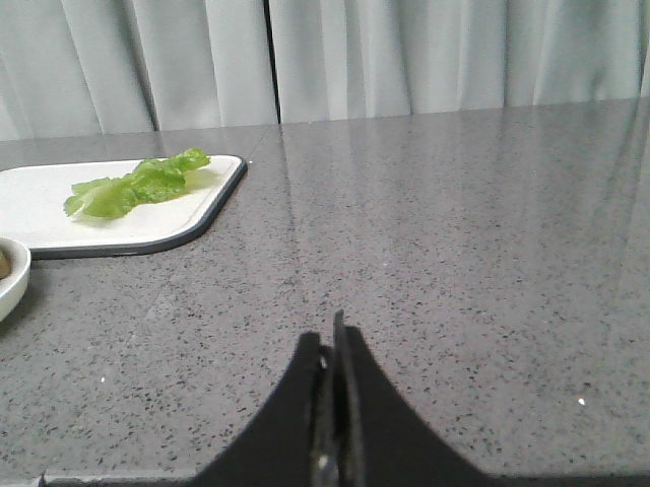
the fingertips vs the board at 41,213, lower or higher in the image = lower
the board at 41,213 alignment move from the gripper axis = left by 26.6 cm, then down by 7.8 cm
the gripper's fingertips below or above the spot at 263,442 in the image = above
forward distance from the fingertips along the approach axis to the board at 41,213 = 34.5 cm
